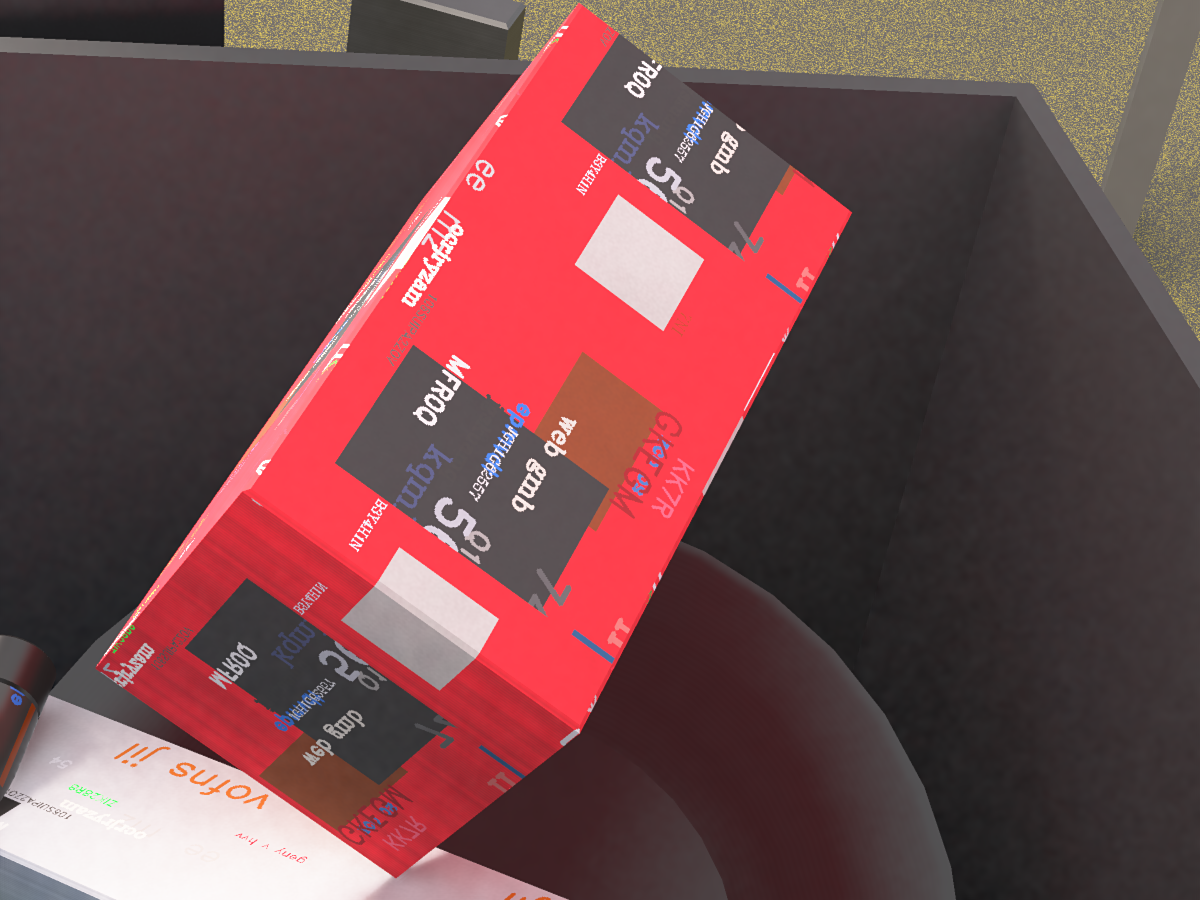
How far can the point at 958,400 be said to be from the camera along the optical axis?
615 mm

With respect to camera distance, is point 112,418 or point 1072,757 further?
point 112,418

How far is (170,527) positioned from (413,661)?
0.707 ft

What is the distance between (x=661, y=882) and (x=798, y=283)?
5.69 inches

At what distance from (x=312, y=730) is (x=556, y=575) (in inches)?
2.10

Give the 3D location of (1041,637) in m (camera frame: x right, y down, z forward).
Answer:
(0.097, 0.041, 0.568)

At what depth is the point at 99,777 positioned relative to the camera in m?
0.490

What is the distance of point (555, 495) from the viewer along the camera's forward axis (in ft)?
1.391

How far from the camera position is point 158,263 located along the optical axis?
1.860 ft

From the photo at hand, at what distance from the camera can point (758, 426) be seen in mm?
628

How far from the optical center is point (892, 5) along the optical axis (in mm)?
3293

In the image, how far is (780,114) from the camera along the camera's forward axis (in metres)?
0.574

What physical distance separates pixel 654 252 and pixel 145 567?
0.683ft

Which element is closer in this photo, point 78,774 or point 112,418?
point 78,774

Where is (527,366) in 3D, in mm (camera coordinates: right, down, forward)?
(-12, -14, 434)

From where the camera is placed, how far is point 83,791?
19.11 inches

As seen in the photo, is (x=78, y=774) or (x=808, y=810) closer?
(x=78, y=774)
